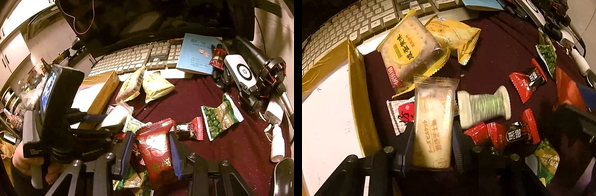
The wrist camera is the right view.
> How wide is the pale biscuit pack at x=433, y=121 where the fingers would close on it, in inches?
1.3 in
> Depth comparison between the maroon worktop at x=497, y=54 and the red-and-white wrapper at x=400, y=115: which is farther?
the maroon worktop
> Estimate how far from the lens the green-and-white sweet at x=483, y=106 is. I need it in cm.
11.3 cm
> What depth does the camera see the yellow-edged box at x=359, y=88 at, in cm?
13.2 cm
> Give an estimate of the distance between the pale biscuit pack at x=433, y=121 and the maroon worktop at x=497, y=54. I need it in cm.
12.3 cm
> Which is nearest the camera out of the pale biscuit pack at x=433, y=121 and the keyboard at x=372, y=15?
the pale biscuit pack
